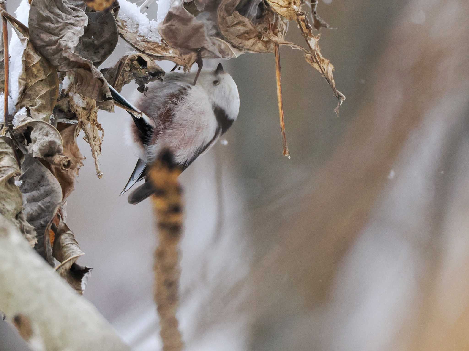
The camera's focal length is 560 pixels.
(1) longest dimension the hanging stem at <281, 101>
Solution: 6.1 cm
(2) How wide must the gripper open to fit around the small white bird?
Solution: 5.0 cm
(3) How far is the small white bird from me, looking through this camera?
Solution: 31.5 cm
